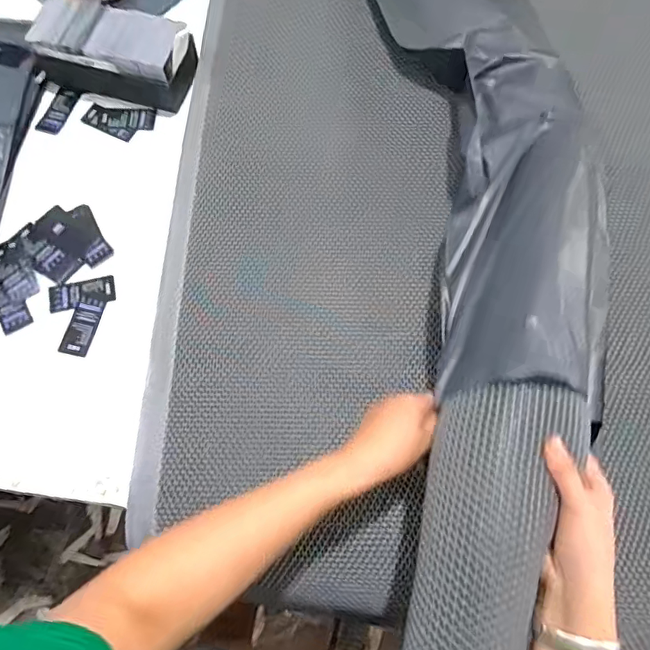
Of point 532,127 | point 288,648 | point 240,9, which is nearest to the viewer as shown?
point 532,127

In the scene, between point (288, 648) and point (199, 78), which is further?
point (288, 648)

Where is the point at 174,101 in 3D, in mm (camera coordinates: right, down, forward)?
(-245, -362, 832)

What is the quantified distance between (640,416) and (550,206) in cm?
40.6

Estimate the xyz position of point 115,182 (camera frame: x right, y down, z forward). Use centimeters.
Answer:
(-30.9, -21.0, 75.4)

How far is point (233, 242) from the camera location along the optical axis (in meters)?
0.671

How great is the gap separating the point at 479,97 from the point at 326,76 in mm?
227

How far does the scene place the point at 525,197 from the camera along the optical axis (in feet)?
1.859

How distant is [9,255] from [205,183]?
288 mm

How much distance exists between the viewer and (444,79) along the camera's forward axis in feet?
2.342

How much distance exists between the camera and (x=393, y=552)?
1.737ft

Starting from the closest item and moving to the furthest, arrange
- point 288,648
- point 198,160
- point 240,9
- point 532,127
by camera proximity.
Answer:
point 532,127 → point 198,160 → point 240,9 → point 288,648

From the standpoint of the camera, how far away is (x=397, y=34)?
74.6 centimetres

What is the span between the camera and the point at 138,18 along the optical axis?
2.476ft

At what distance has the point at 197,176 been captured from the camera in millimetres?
685

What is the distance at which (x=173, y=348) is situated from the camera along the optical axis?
0.603 m

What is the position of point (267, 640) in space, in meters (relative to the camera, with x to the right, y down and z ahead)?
(-0.134, 0.739, 1.188)

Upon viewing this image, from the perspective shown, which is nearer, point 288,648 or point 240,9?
point 240,9

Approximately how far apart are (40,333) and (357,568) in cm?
49.7

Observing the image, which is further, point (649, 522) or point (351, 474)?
point (649, 522)

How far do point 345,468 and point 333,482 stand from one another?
0.015 metres

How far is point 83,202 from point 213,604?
0.596 meters

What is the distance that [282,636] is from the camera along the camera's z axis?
1.197 m
